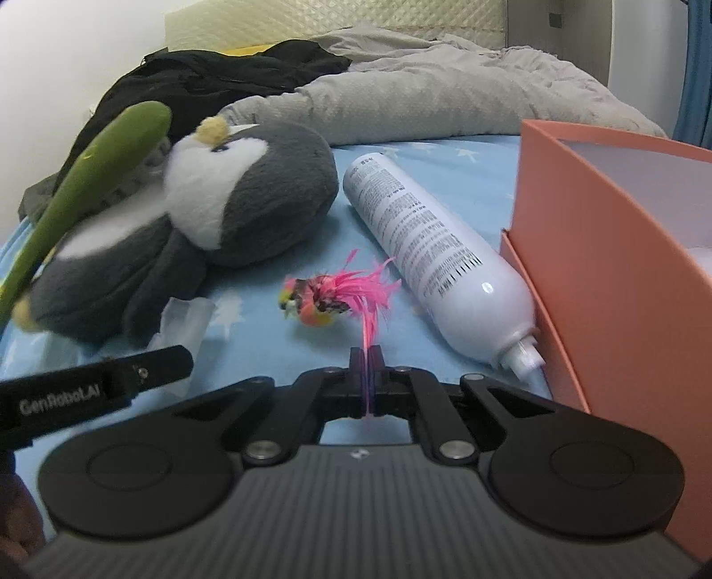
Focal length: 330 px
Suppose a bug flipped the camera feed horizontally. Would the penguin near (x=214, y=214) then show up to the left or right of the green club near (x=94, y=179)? left
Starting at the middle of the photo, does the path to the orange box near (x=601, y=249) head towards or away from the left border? away from
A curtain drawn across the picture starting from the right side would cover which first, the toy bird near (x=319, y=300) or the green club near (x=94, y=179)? the toy bird
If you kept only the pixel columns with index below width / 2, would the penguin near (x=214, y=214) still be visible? yes
